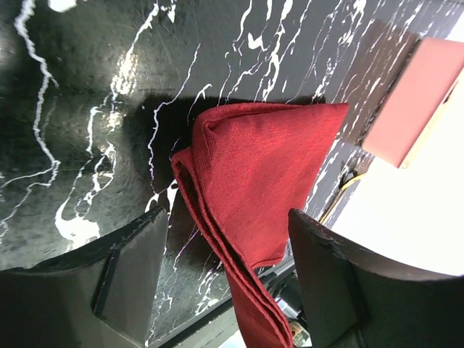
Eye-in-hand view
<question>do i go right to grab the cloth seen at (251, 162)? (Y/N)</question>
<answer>Y</answer>
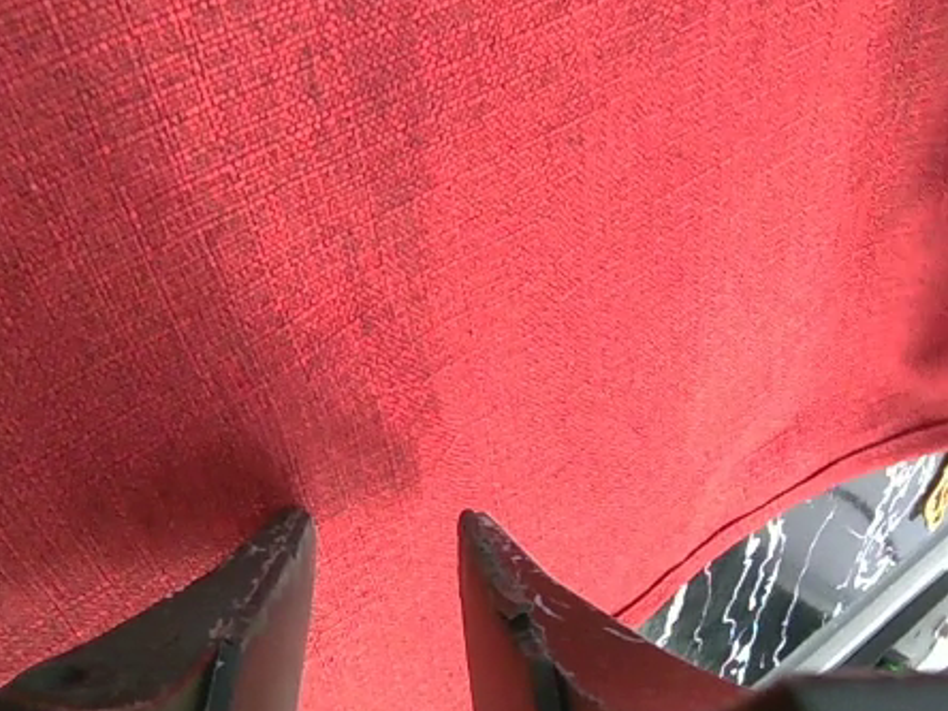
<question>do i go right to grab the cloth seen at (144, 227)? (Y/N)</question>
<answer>N</answer>
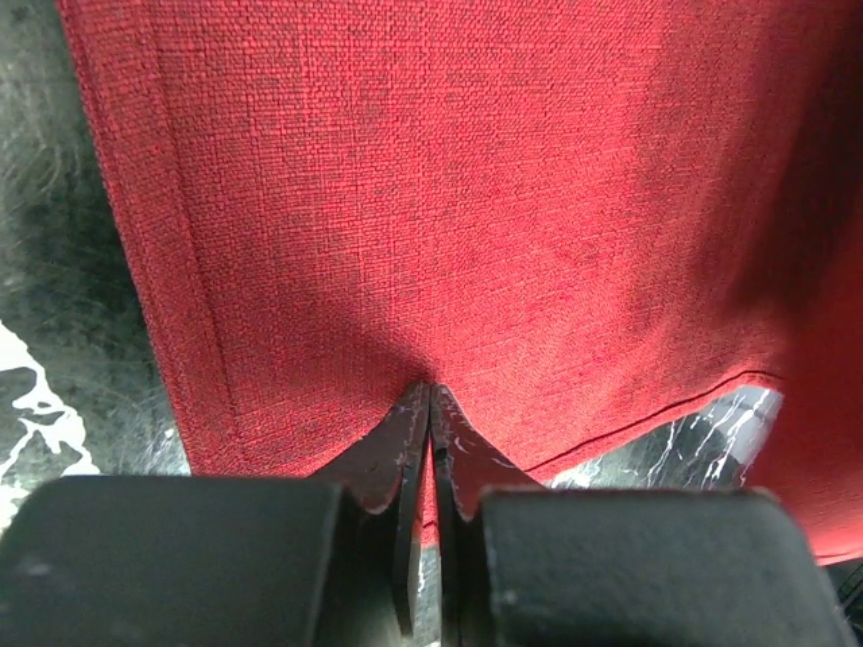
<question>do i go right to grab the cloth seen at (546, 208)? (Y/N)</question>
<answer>Y</answer>
